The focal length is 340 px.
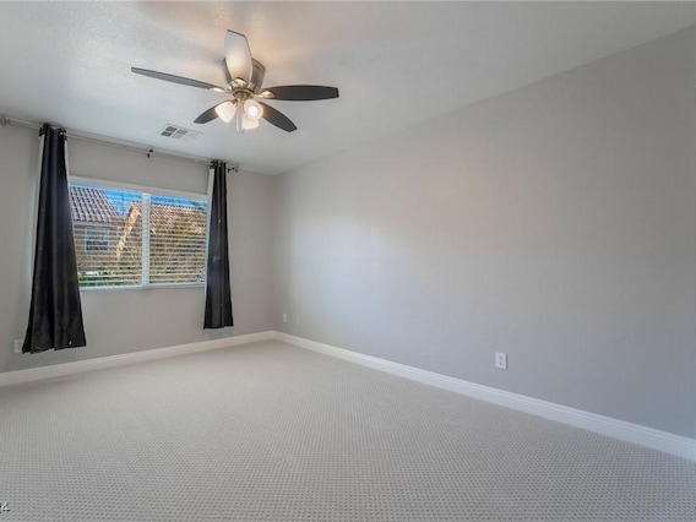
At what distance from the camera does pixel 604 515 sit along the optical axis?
5.28 feet

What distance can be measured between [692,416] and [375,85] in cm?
292

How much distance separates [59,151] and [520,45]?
413 cm

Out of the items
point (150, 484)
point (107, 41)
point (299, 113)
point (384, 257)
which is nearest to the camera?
point (150, 484)

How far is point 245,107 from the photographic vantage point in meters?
2.29

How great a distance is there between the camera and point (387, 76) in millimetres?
2550

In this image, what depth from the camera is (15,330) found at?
124 inches

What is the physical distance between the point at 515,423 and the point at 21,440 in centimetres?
329

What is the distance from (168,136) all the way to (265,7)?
2321 mm

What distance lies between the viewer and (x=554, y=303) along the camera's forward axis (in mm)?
2593

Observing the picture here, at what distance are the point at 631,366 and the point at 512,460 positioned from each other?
1.00 metres

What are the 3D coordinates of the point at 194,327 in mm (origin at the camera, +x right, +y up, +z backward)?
(-1989, -861, -4355)

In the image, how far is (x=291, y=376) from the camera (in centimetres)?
343

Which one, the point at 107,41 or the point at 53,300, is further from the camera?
the point at 53,300

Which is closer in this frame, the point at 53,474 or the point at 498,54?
the point at 53,474

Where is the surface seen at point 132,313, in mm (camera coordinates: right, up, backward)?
(-2489, -602, -3867)

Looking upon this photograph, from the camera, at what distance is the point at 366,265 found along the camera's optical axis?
12.7 feet

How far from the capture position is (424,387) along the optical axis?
3219 mm

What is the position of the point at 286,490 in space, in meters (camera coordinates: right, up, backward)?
(-0.31, -1.14, -1.70)

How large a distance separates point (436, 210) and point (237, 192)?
2898 mm

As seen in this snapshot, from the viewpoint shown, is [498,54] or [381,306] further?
[381,306]

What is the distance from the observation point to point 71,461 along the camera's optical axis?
1.90 meters

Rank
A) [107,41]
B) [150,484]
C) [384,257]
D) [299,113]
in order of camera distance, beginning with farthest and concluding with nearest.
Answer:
[384,257] → [299,113] → [107,41] → [150,484]
